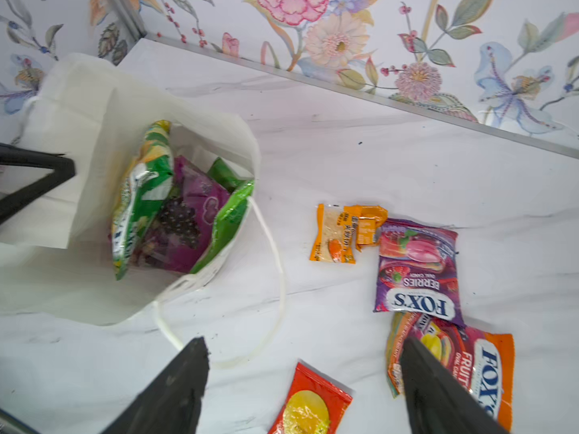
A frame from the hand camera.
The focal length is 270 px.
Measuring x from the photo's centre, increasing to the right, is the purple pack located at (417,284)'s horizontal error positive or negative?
positive
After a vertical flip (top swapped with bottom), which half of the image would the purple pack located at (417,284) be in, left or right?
right
